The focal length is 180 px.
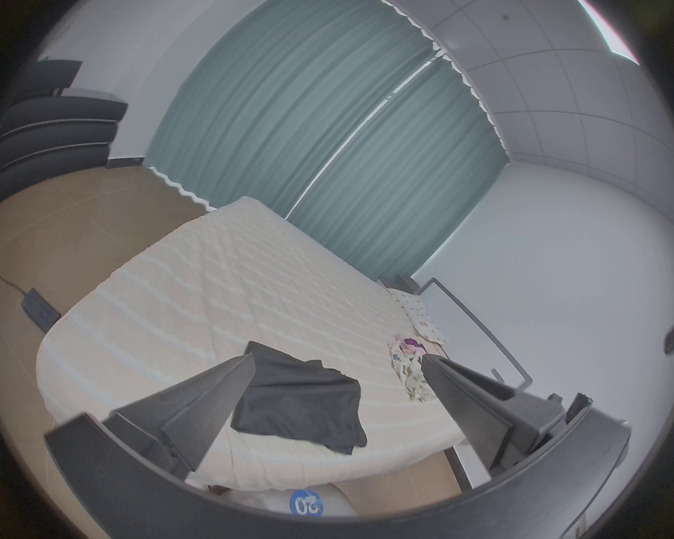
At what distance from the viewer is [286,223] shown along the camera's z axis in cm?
135.9

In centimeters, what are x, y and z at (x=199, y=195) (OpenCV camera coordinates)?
(-134.1, -72.9, 146.9)

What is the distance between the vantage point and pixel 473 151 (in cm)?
158.0

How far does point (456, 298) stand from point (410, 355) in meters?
1.244

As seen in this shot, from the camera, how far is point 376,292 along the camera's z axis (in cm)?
154.4

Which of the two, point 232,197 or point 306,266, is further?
point 232,197

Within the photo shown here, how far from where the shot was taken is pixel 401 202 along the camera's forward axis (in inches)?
71.21

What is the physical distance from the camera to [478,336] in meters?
1.272

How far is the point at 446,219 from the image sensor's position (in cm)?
197.6

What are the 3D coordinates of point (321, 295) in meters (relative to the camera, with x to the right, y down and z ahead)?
(-0.066, 0.115, 0.816)

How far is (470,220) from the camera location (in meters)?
1.917

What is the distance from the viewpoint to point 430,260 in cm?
218.0

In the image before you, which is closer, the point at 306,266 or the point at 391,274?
the point at 306,266

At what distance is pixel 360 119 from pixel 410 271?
182.8 cm

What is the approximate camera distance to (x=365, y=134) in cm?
143.1

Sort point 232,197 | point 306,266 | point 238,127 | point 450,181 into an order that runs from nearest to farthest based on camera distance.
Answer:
point 306,266 → point 238,127 → point 232,197 → point 450,181

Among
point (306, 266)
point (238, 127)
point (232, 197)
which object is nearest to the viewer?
point (306, 266)

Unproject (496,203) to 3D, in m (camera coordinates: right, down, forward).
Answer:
(1.938, -0.799, 1.682)

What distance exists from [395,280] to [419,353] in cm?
164.1

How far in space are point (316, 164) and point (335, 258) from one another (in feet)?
2.912

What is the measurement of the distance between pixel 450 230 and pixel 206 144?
2.830 meters

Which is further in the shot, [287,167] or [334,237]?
[334,237]

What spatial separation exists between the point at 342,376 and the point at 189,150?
212.9 cm
